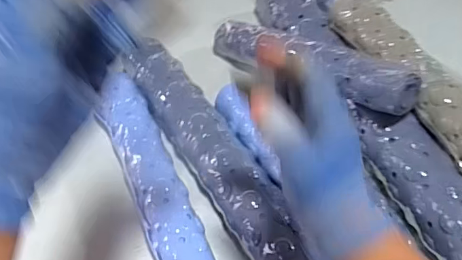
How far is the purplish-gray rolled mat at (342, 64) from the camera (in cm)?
68.3
